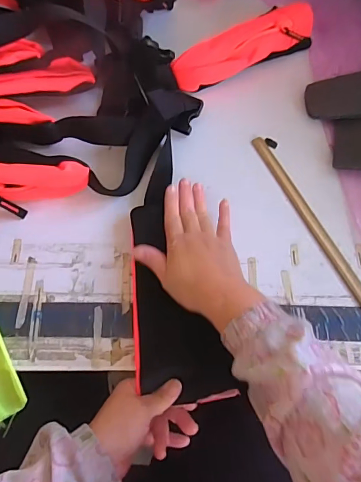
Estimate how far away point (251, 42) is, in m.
0.567
